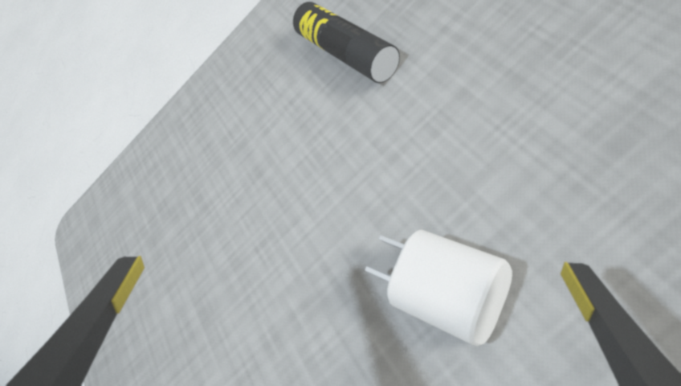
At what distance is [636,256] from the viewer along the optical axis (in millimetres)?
144

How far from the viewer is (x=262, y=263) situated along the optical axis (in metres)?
0.217

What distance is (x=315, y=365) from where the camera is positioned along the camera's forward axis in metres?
0.185

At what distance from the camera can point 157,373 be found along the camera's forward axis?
0.739 feet

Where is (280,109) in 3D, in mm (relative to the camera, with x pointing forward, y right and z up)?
(246, -32, 45)

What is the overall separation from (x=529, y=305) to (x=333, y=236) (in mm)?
84

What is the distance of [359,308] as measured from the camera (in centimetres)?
18.4

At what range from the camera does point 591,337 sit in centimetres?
14.2

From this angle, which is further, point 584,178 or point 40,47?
point 40,47

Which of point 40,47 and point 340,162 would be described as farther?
point 40,47

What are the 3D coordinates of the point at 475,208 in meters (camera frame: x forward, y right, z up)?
(0.175, 0.051, -0.006)

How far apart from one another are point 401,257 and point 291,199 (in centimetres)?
8.3

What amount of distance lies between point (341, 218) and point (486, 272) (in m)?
0.079

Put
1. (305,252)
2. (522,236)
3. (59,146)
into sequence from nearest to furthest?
(522,236)
(305,252)
(59,146)

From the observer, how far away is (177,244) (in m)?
0.250

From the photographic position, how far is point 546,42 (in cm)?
18.4

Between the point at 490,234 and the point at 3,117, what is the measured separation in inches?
18.33
